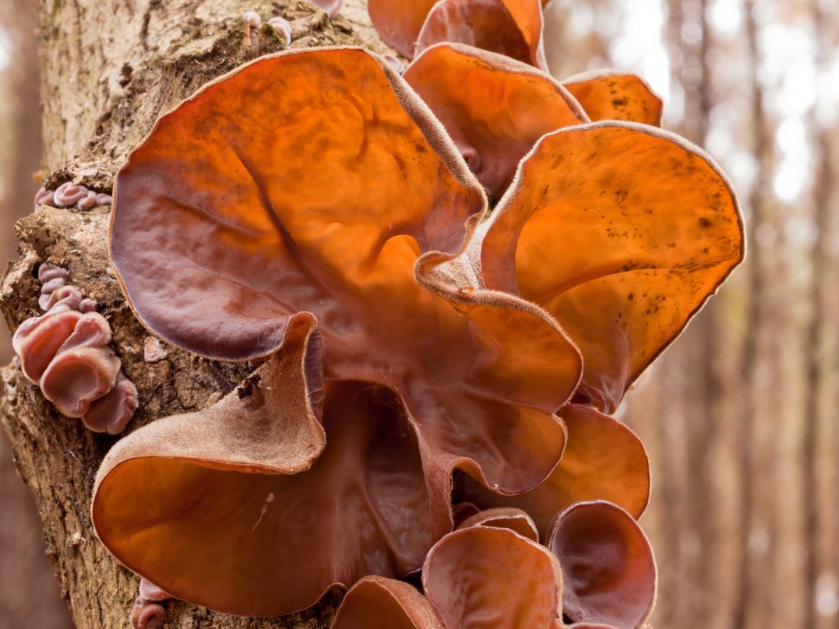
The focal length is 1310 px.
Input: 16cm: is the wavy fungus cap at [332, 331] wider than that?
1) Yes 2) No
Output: 2
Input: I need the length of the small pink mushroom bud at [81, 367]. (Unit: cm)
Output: 1.8cm
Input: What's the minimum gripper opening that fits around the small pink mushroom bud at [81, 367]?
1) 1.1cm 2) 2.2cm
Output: 1
